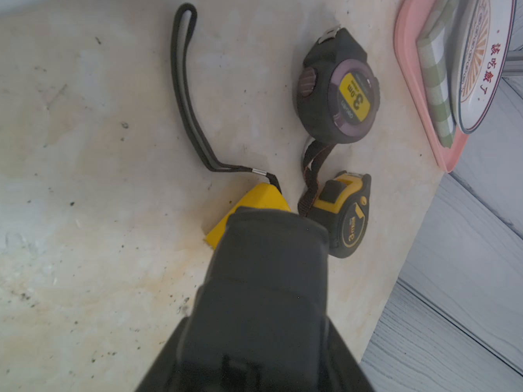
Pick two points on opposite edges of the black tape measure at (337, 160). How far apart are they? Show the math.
True size ≈ 16.1 cm
Edge pixels: (337, 27), (337, 256)
Apparent size = 256 − 27 = 229 px
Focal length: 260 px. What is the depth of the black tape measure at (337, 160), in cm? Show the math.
Depth = focal length × true size ÷ apparent size = 260 × 16.1 ÷ 229 = 18.3 cm
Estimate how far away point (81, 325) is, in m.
0.138
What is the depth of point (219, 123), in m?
0.160
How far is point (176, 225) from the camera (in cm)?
15.8
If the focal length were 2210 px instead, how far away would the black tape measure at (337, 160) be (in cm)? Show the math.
Depth = focal length × true size ÷ apparent size = 2210 × 16.1 ÷ 229 = 155.4 cm
